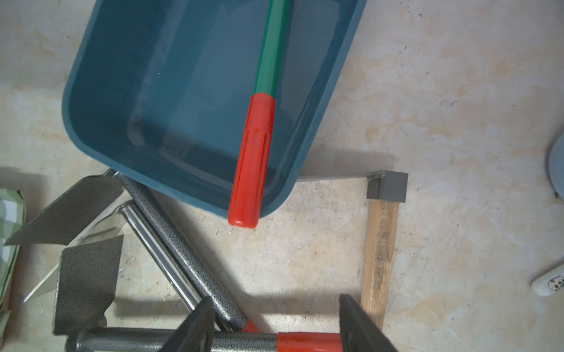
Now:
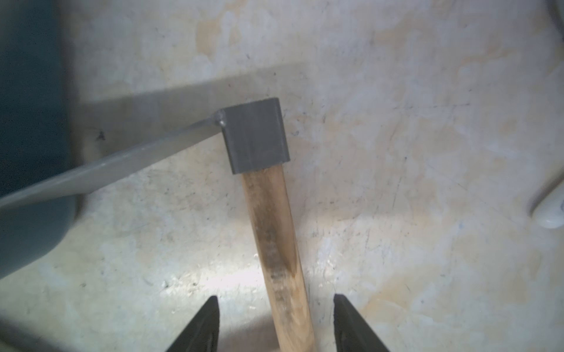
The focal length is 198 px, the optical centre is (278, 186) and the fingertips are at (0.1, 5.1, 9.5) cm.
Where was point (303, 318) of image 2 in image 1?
[386, 290]
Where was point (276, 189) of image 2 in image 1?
[394, 214]
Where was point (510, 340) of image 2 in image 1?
out of view
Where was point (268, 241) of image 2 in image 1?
[382, 238]
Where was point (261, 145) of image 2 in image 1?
[395, 191]
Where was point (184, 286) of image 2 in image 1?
[309, 252]
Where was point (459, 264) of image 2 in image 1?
[480, 301]
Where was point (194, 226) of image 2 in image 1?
[329, 220]
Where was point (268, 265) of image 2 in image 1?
[377, 251]
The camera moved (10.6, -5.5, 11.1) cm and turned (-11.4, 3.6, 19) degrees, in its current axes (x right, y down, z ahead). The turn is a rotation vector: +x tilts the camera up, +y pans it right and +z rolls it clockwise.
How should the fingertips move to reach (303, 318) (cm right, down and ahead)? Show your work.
In image 1: (386, 290)
Lens distortion: small
Without the rotation = (386, 290) rotated by (11.4, -3.6, -19) degrees = (384, 208)
Disparity in y = 208 - 318 = -110 px
Pixels from centre = 208 - 186 = 22 px
Depth = (focal length · move down - pixels from centre · move ahead) / disparity = (198 · (-5.5) - 22 · 11.1) / (-110) = (-1089 - 244.2) / (-110) = -1333.2 / (-110) = 12.1 cm
Right of the camera ≈ 1.5 cm
Down from the camera ≈ 7.5 cm
Offset = (right, down, depth) - fingertips = (1.5, 7.5, 12.1) - (0.1, 5.1, 9.5) = (1.4, 2.4, 2.6) cm
Between the fingers? no
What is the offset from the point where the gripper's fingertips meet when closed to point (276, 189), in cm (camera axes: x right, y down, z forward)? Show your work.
In image 1: (394, 214)
Lens distortion: small
Without the rotation = (394, 214) rotated by (11.4, -3.6, -19) degrees = (375, 139)
Disparity in x = 375 - 276 = 99 px
Pixels from centre = 375 - 278 = 97 px
Depth = (focal length · move right - pixels from centre · move ahead) / disparity = (198 · 10.6 - 97 · 11.1) / 99 = (2098.8 - 1076.7) / 99 = 1022.1 / 99 = 10.3 cm
Right of the camera = (x - centre x) · depth / focal length = (276 - 278) · 10.3 / 198 = -0.1 cm
Down from the camera = (y - centre y) · depth / focal length = (189 - 186) · 10.3 / 198 = 0.2 cm
Offset = (right, down, depth) - fingertips = (-0.1, 0.2, 10.3) - (0.1, 5.1, 9.5) = (-0.2, -4.9, 0.8) cm
Between the fingers? no
